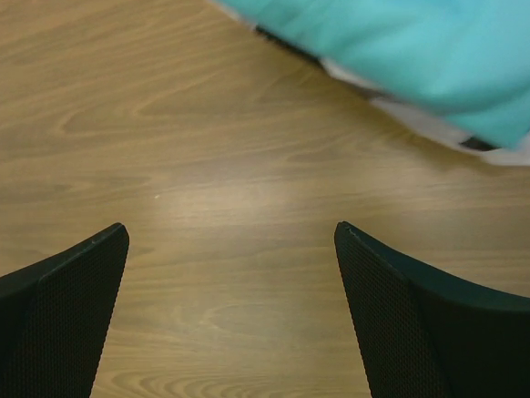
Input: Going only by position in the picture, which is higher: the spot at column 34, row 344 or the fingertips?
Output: The fingertips are higher in the picture.
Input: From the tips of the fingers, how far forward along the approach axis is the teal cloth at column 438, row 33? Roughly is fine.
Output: About 7 cm along the axis.
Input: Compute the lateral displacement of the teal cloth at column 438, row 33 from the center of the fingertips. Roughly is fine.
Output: From here, 10 cm right.
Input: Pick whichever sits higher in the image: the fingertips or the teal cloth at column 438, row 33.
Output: The teal cloth at column 438, row 33 is higher in the image.
